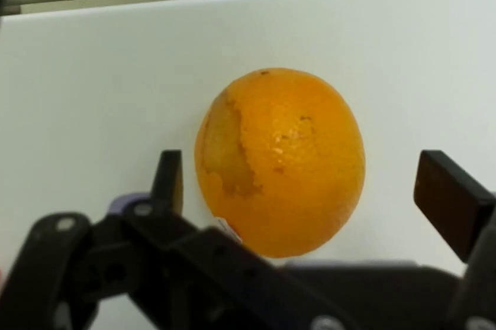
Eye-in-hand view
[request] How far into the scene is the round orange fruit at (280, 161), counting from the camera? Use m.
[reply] I'd say 0.179 m.
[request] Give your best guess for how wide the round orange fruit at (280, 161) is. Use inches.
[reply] Around 3.2 in across.
